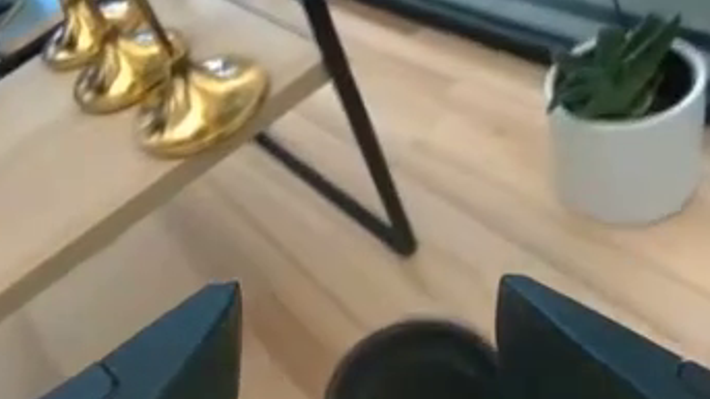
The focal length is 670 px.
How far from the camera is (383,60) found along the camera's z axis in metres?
0.552

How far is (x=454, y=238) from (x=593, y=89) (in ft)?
0.385

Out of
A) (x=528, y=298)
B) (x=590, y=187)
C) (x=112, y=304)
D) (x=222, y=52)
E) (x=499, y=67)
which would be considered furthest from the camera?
(x=499, y=67)

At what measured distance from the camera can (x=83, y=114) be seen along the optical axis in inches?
13.50

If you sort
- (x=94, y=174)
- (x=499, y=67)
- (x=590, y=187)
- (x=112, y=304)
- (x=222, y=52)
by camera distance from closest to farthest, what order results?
(x=94, y=174)
(x=222, y=52)
(x=590, y=187)
(x=112, y=304)
(x=499, y=67)

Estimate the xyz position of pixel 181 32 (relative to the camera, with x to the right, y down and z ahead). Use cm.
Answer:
(-9.8, -9.5, 37.1)

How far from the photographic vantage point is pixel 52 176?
1.020ft

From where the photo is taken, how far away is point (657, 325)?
0.330m

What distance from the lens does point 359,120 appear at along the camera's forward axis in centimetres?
33.0

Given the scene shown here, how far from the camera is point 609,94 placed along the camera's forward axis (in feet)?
1.105

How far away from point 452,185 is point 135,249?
0.760ft

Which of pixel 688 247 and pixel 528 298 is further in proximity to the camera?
pixel 688 247

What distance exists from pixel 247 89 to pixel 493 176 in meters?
0.194

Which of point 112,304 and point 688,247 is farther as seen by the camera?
point 112,304

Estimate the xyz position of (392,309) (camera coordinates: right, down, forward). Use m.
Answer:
(0.020, 0.062, 0.381)

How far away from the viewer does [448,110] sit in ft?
1.590

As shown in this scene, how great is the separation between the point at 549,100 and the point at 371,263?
0.140 m

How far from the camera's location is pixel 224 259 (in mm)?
447

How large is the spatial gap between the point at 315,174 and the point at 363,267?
3.84 inches

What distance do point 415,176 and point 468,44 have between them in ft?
0.478

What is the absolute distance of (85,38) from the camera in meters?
0.383

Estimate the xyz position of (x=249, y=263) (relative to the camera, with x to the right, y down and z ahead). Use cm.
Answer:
(-7.0, 4.2, 43.8)

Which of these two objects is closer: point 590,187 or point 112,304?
point 590,187
